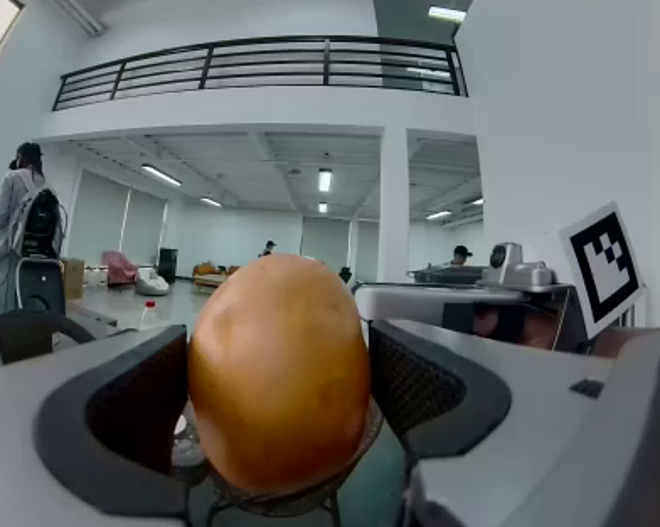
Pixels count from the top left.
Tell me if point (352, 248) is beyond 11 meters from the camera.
no
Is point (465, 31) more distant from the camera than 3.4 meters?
no
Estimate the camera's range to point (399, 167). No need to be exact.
2.1 meters
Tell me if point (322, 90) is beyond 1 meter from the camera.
yes
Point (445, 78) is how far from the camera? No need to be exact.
2.4 meters
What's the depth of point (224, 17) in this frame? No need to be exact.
2.1 meters
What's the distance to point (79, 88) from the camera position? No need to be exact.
2.0 meters
